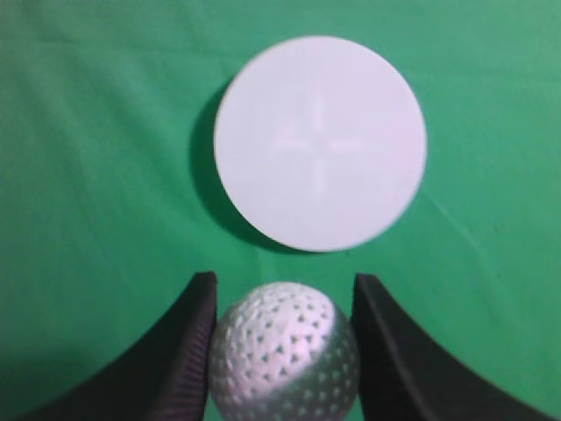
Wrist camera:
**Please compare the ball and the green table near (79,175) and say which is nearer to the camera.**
the ball

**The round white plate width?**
About 4.8 inches.

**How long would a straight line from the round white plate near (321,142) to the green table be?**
I'd say 6.3 inches.

